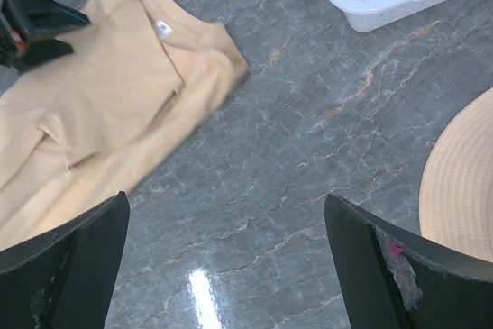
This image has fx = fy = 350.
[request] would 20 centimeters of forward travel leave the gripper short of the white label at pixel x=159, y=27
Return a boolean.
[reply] True
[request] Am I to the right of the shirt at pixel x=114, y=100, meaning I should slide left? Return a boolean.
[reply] True
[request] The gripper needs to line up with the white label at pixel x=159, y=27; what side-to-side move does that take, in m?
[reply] Left by 0.092 meters.
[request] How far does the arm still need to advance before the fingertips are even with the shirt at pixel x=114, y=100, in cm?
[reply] 28.4 centimeters.
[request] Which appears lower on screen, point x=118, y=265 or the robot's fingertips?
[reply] Point x=118, y=265.
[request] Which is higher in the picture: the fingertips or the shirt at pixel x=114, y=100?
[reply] The shirt at pixel x=114, y=100.
